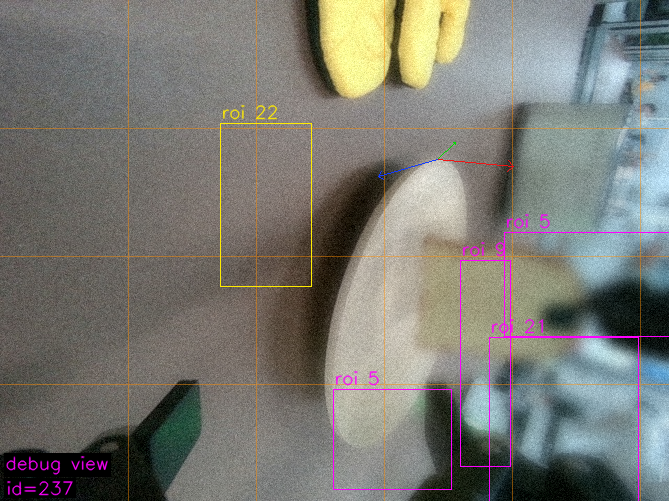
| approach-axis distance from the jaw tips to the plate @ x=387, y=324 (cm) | 28.2 |
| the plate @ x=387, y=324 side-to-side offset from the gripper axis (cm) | 6.4 to the right |
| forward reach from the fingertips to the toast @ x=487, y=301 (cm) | 23.2 |
